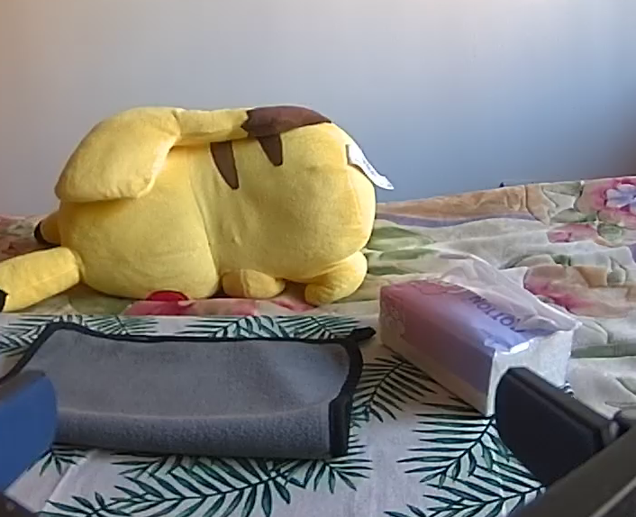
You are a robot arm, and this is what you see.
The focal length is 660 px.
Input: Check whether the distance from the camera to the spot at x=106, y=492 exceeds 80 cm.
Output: No
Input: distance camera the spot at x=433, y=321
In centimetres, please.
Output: Looks like 52.2 cm.
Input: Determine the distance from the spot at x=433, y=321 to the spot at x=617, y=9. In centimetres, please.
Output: I get 145.4 cm.
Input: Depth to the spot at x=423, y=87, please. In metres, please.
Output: It's roughly 1.695 m from the lens.
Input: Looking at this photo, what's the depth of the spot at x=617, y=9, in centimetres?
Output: Depth: 157.2 cm.
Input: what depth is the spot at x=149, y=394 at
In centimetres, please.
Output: Estimated at 51.0 cm.
